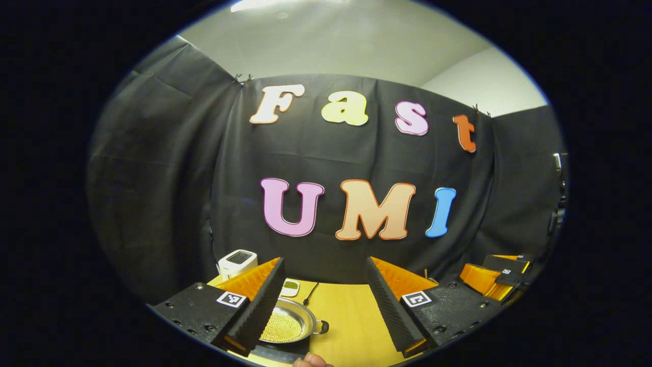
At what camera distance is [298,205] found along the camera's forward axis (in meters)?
0.704

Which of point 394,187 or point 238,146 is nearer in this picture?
point 394,187

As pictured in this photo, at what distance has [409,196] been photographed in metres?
0.640

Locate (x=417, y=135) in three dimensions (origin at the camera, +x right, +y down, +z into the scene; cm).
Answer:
(43.1, -27.0, 64.4)

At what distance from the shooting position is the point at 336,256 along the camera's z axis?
2.279ft

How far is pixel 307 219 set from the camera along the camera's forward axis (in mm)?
695

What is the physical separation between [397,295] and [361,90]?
0.899 meters

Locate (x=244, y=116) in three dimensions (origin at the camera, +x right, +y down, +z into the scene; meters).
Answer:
(-0.459, -0.443, 0.756)

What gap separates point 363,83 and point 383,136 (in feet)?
1.238

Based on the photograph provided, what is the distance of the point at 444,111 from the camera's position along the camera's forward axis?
2.057ft

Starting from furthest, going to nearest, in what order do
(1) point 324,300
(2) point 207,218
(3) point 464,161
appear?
(2) point 207,218 → (3) point 464,161 → (1) point 324,300

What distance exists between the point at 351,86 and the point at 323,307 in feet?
3.946

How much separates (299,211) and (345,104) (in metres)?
0.608

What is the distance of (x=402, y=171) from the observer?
650mm

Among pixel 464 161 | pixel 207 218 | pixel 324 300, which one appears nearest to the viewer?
pixel 324 300

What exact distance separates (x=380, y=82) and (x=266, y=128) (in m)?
0.676

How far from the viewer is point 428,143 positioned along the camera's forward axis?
63.7 cm

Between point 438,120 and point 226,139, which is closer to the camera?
point 438,120

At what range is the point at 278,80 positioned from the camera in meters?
0.763

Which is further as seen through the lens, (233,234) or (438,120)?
(233,234)

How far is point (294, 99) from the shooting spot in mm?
731

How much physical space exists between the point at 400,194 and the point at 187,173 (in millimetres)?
993

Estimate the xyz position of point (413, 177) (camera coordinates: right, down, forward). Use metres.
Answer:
(0.384, -0.044, 0.644)
